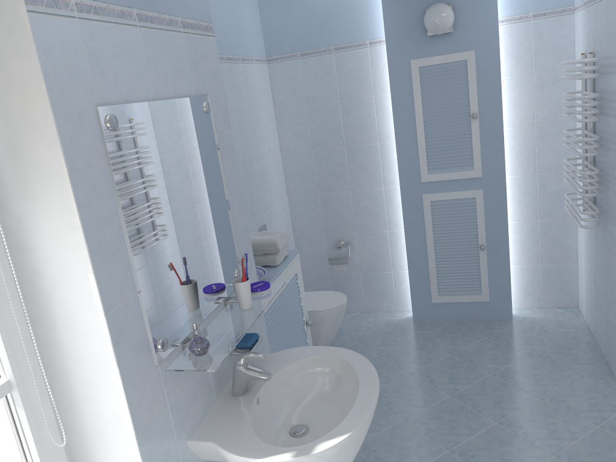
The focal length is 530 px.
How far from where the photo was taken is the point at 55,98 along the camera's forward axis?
1.13 m

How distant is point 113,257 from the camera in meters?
1.28

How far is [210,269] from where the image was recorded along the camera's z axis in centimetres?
175

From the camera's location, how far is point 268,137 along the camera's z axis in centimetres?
386

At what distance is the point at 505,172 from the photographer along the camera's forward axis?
353 centimetres

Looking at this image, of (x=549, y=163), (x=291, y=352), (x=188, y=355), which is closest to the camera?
(x=188, y=355)

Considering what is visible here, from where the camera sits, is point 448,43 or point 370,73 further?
point 370,73

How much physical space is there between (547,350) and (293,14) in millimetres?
2827

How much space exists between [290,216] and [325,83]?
1.05m

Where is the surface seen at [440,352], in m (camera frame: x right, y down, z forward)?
(0.87, 0.80, 3.50)

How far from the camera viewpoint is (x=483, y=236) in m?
3.67

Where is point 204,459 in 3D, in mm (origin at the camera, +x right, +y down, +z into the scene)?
(-316, 696, 1626)

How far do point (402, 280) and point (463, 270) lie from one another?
1.70 feet

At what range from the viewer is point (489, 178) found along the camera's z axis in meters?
3.57

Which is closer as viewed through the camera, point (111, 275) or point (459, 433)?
point (111, 275)

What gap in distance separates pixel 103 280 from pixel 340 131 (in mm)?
2909

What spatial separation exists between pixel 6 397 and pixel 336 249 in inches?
123

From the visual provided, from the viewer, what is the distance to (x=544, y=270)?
384cm

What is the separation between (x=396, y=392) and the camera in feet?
10.3

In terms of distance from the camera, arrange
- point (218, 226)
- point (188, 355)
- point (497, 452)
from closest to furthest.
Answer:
point (188, 355)
point (218, 226)
point (497, 452)

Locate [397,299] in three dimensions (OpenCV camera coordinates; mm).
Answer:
(706, 536, 4188)

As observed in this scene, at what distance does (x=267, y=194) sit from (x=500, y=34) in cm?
187

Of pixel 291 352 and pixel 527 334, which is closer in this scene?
pixel 291 352
